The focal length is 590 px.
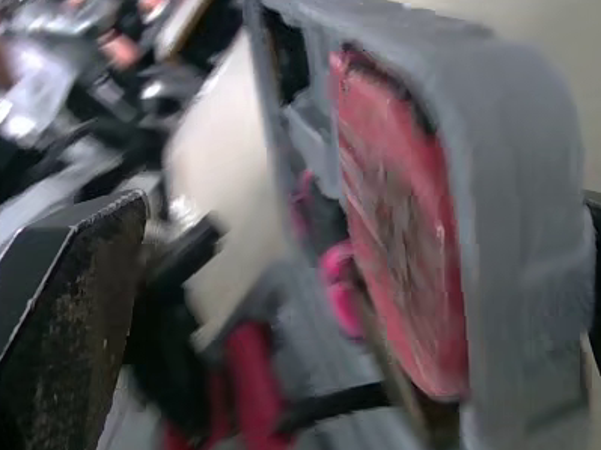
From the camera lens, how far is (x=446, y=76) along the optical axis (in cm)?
6.4

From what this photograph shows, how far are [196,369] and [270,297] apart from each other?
46 millimetres

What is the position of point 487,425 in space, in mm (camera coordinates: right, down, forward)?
(23, 24, 75)

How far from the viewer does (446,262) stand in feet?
0.227

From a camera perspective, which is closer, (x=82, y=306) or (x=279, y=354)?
(x=82, y=306)

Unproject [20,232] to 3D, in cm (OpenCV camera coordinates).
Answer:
(-3.5, 0.1, 7.2)

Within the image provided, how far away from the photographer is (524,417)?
0.249 feet

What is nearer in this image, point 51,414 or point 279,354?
point 51,414

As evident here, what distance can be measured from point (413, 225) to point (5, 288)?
4.8 centimetres

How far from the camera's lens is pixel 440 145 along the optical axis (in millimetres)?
67

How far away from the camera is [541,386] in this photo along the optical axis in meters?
0.074

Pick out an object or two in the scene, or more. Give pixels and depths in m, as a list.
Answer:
- pink tape measure (404, 232): 0.080 m

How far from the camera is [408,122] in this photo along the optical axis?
0.072 m

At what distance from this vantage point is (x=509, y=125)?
6.4 cm

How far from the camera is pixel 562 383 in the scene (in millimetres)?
76

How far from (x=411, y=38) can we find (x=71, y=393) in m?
0.059
